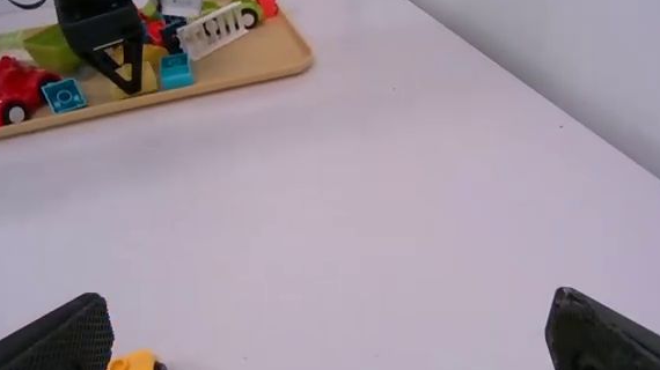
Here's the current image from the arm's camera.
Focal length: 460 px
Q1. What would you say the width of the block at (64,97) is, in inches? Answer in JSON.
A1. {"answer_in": 1.4}

